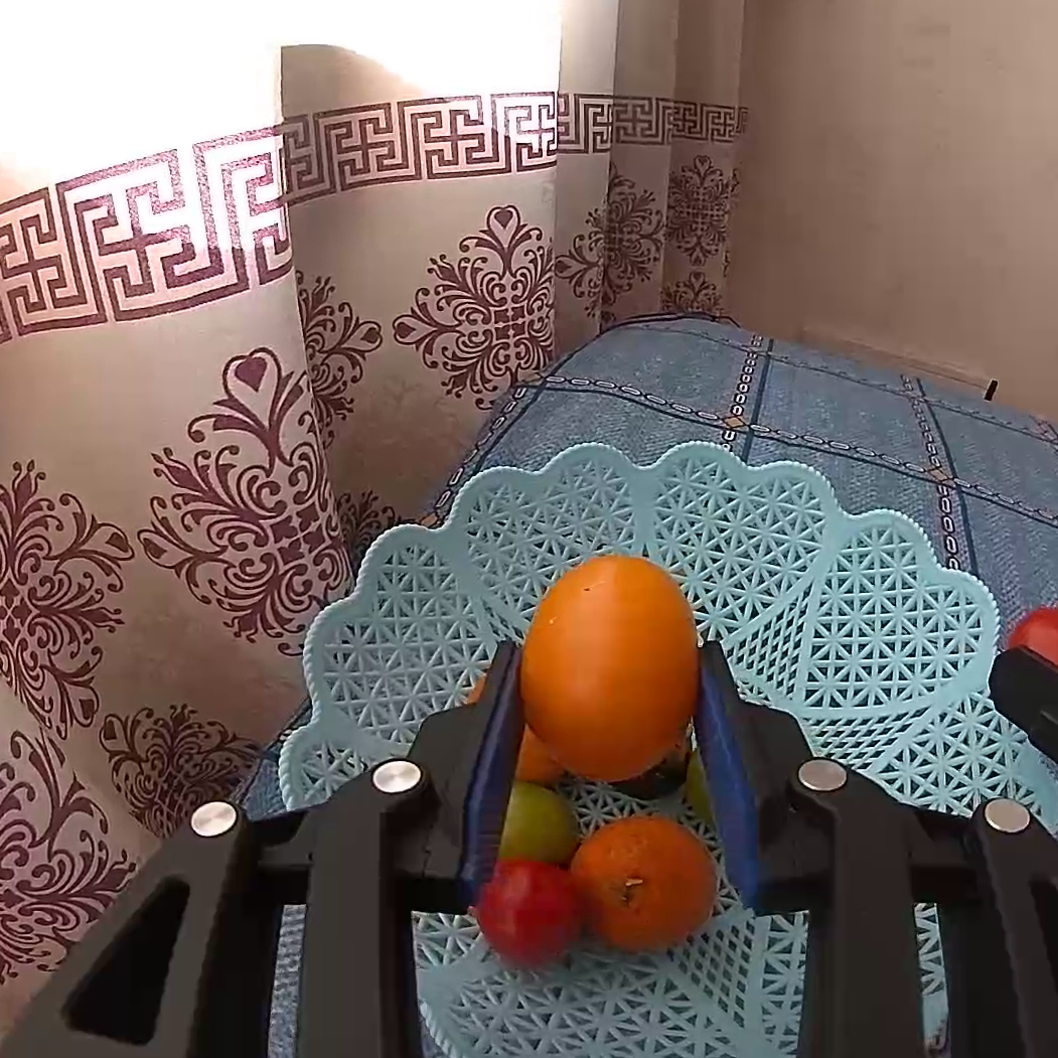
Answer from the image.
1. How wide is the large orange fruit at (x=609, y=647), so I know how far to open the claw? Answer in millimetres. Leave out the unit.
32
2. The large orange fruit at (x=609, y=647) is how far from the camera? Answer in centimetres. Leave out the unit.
10.5
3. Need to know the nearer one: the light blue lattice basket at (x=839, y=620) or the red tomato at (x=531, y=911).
red tomato
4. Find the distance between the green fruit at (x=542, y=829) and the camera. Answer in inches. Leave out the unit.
5.7
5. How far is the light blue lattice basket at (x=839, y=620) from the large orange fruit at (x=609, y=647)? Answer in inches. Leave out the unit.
5.6
